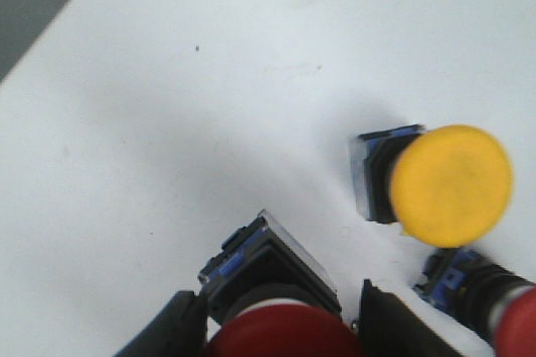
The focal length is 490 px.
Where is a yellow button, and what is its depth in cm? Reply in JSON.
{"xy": [449, 190], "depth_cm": 15.2}
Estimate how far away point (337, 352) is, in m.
0.108
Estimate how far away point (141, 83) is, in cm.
20.9
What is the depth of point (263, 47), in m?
0.212
